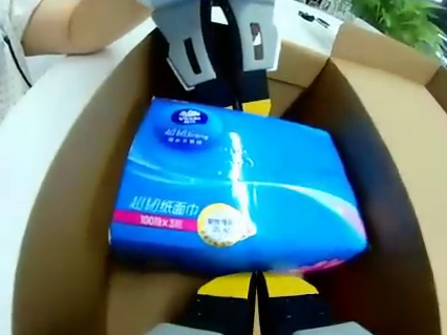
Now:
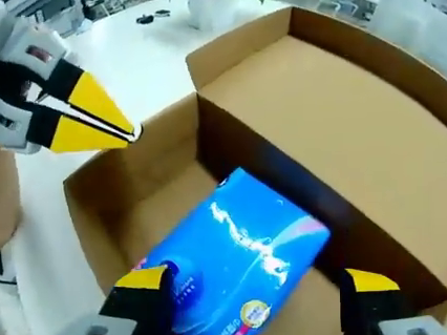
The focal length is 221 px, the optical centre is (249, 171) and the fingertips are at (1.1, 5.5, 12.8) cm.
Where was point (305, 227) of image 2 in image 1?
[349, 215]
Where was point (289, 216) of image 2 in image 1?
[339, 190]
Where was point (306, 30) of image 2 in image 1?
[442, 92]
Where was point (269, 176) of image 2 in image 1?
[344, 150]
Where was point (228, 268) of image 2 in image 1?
[252, 162]
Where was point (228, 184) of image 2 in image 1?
[306, 127]
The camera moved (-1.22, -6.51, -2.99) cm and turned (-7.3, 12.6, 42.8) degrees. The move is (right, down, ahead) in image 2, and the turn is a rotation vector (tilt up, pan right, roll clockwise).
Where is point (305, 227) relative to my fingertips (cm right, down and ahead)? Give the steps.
In image 1: (349, 215)
Lens distortion: significant, but it mostly cancels in the depth
With the camera's turn undone = (349, 215) rotated by (7.3, -12.6, -42.8) degrees = (292, 130)
Parallax in y = 130 - 227 = -97 px
Pixels from centre = 130 - 171 = -41 px
Depth = (focal length * move down - pixels from centre * move ahead) / parallax = (221 * (-6.51) - (-41) * (-2.99)) / (-97) = (-1438.71 - 122.59) / (-97) = -1561.3 / (-97) = 16.1 cm
Right of the camera ≈ 4.3 cm
Down from the camera ≈ 4.3 cm
Offset = (right, down, depth) - fingertips = (4.3, 4.3, 16.1) - (1.1, 5.5, 12.8) = (3.2, -1.2, 3.3) cm
Between the fingers? no
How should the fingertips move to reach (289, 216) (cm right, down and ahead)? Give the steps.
In image 1: (339, 190)
Lens distortion: small
With the camera's turn undone = (339, 190) rotated by (7.3, -12.6, -42.8) degrees = (271, 118)
Parallax in y = 118 - 216 = -98 px
Pixels from centre = 118 - 171 = -53 px
Depth = (focal length * move down - pixels from centre * move ahead) / parallax = (221 * (-6.51) - (-53) * (-2.99)) / (-98) = (-1438.71 - 158.47) / (-98) = -1597.18 / (-98) = 16.3 cm
Right of the camera ≈ 3.0 cm
Down from the camera ≈ 3.5 cm
Offset = (right, down, depth) - fingertips = (3.0, 3.5, 16.3) - (1.1, 5.5, 12.8) = (1.9, -2.0, 3.5) cm
Between the fingers? no
